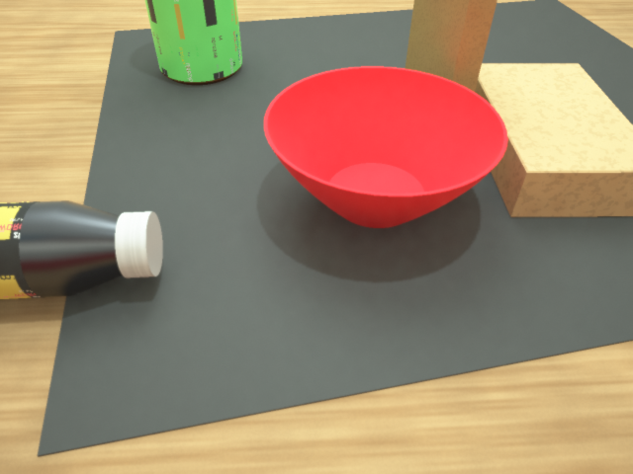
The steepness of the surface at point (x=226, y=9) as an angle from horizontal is 90°.
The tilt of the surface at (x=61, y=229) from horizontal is 30°.
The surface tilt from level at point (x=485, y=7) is 90°.
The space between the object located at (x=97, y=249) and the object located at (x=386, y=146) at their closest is 6.3 centimetres.
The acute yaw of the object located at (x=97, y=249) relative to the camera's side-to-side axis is 4°.
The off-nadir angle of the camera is 46°.
